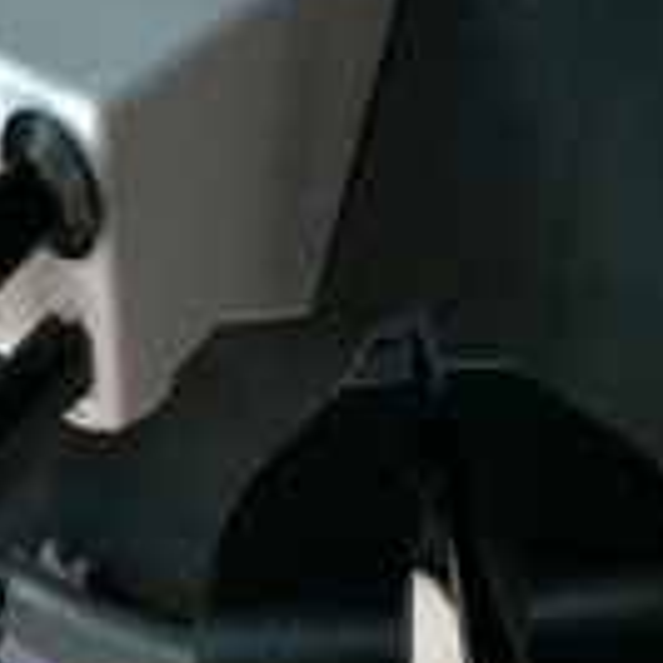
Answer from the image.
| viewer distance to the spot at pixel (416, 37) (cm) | 24.9 |
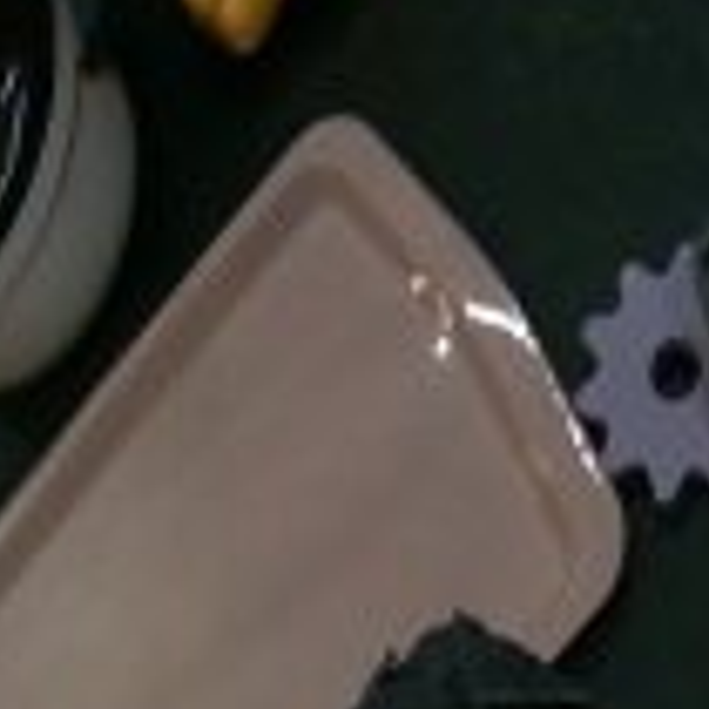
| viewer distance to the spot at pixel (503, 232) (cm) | 32.7 |
